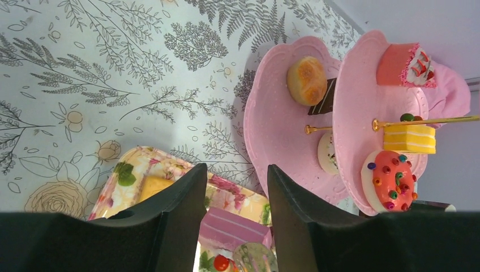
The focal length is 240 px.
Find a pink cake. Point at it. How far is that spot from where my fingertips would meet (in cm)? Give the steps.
Where the fingertips would meet: pixel (237, 169), depth ≈ 14.9 cm
Pink cake: pixel (405, 69), depth ≈ 25.6 cm
Ahead = object depth − fingertip depth = 25.6 − 14.9 = 10.7 cm
Right of the fingertips ≈ 17.7 cm
Down from the fingertips ≈ -9.2 cm
Distance = √(ahead² + right² + down²) = √(10.7² + 17.7² + (-9.2)²) = 22.6 cm
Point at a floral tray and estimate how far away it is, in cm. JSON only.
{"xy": [227, 196], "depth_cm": 27.9}
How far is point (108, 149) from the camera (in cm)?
21.4
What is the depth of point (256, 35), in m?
0.317
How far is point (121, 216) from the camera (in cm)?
7.2
